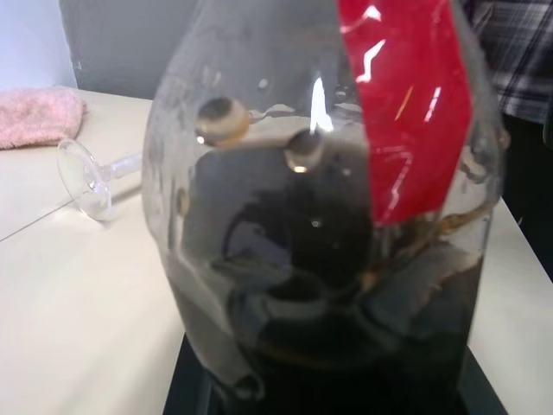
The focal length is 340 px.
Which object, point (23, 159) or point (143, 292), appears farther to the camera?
point (23, 159)

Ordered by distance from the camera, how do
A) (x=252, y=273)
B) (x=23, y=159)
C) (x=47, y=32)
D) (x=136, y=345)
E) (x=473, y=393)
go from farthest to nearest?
(x=47, y=32) > (x=23, y=159) > (x=136, y=345) > (x=252, y=273) > (x=473, y=393)

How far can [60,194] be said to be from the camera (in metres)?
0.345

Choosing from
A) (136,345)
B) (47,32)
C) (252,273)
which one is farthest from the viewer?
(47,32)

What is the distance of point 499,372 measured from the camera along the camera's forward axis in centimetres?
19.1

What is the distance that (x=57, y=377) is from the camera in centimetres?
17.7

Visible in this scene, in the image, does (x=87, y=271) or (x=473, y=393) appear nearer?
(x=473, y=393)

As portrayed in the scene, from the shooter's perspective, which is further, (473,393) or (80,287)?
(80,287)

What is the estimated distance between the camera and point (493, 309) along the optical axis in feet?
0.762

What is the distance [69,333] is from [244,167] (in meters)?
0.155

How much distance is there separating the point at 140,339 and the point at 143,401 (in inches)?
1.56

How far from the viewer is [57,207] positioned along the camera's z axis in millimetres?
324

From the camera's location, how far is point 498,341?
0.210 metres

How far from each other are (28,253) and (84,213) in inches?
2.48

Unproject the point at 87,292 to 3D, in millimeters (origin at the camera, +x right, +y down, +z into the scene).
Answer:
(-129, 59, 230)

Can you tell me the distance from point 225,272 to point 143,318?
124 millimetres

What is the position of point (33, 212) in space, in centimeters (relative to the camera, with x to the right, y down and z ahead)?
(-22.7, 0.6, 31.3)

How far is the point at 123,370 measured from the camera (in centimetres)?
18.2

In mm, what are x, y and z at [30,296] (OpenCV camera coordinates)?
(-164, 60, 225)

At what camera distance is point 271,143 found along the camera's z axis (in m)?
0.150

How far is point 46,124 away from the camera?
0.479 meters

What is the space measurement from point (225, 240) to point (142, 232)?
0.194 metres

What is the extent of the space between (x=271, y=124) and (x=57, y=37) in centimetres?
86.9
